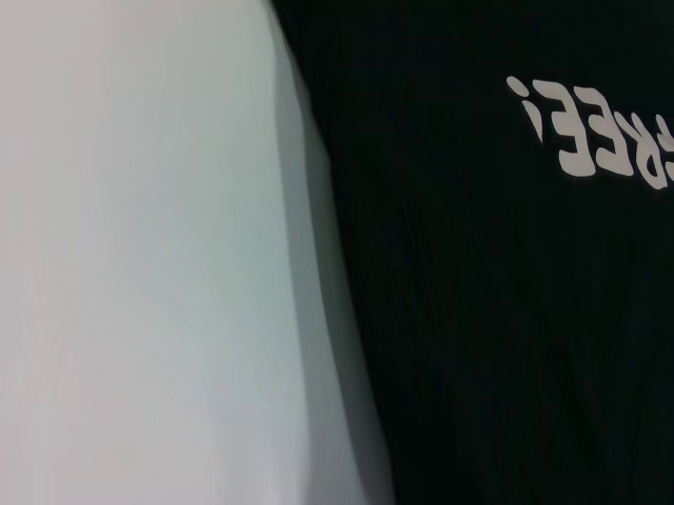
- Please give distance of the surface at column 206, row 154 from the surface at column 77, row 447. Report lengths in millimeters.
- approx. 91 millimeters
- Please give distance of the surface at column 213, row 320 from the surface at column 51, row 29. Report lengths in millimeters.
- approx. 91 millimeters
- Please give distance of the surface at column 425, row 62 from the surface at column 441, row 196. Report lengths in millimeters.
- approx. 67 millimeters
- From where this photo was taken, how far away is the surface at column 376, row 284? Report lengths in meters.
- approx. 0.214 meters
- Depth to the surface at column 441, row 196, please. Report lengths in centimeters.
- approx. 24.1 centimeters
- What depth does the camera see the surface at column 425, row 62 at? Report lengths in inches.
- approx. 10.7 inches
